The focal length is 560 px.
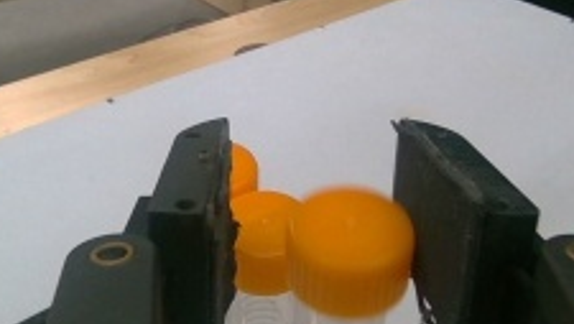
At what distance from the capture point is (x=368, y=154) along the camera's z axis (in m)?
0.34

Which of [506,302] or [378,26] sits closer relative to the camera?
[506,302]

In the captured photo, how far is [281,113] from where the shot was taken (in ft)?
1.22

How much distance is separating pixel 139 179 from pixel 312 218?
0.750 ft

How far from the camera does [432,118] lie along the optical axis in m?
0.37

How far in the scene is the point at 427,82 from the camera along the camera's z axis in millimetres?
411

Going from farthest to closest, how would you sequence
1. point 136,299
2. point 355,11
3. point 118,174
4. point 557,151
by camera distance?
point 355,11, point 557,151, point 118,174, point 136,299

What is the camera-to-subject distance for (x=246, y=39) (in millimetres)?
501

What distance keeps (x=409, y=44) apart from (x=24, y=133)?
30.3 cm

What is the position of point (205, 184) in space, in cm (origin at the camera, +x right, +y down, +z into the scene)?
(-1.3, 0.4, 8.5)

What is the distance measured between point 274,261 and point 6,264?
208 millimetres

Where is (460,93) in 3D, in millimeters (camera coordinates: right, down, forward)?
(123, -49, 402)

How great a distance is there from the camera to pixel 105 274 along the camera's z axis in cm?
6.9

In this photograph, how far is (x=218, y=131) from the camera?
10.2 cm

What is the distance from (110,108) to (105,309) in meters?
0.32

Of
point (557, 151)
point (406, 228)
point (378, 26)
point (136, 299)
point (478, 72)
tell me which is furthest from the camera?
point (378, 26)

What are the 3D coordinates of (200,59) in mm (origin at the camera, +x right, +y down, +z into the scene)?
(-74, -86, 466)

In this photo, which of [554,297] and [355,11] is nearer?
[554,297]

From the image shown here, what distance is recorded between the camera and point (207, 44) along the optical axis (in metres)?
0.49

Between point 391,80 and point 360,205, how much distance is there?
0.33 metres

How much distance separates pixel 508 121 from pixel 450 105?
0.04m

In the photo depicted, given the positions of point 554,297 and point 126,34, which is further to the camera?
point 126,34

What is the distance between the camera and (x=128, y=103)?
371 millimetres
